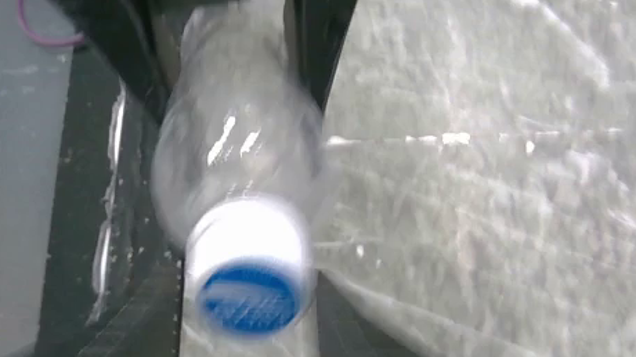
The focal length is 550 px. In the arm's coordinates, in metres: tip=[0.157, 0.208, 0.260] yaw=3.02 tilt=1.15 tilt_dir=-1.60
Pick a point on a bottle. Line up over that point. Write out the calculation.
Bottle: at (239, 176)
Where the gripper would land: (241, 283)
Offset right in the picture ≈ 0.002 m
Offset up in the picture ≈ 0.027 m
Picture right, in the arm's axes = (cos(yaw), sin(yaw)) = (cos(3.02), sin(3.02)) = (-0.993, 0.121)
Picture up, in the arm's axes = (-sin(yaw), cos(yaw)) = (-0.121, -0.993)
Move = offset right × picture right + offset up × picture up = 0.002 × (-0.993, 0.121) + 0.027 × (-0.121, -0.993) = (-0.005, -0.027) m
Goal = tip + move = (0.157, 0.208) + (-0.005, -0.027) = (0.152, 0.181) m
Length of the move = √((-0.005)² + (-0.027)²) = 0.027 m
Lined up to begin with (within 0.02 m)? 0.027 ≥ 0.02, so no
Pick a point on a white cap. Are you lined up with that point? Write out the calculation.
White cap: at (248, 246)
Where the gripper would land: (241, 283)
Offset right in the picture ≈ 0.007 m
Offset up in the picture ≈ 0.005 m
Picture right, in the arm's axes = (cos(yaw), sin(yaw)) = (cos(3.02), sin(3.02)) = (-0.993, 0.121)
Picture up, in the arm's axes = (-sin(yaw), cos(yaw)) = (-0.121, -0.993)
Move = offset right × picture right + offset up × picture up = 0.007 × (-0.993, 0.121) + 0.005 × (-0.121, -0.993) = (-0.008, -0.004) m
Goal = tip + move = (0.157, 0.208) + (-0.008, -0.004) = (0.149, 0.204) m
Length of the move = √((-0.008)² + (-0.004)²) = 0.009 m
Lined up (within 0.02 m)? 0.009 < 0.02, so yes
